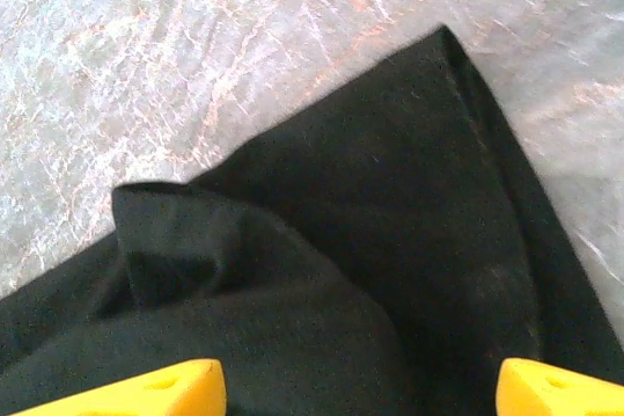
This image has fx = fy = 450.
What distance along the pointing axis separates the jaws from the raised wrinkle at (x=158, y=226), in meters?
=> Around 0.058 m
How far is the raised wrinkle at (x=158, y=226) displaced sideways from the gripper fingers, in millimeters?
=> Left 64 mm
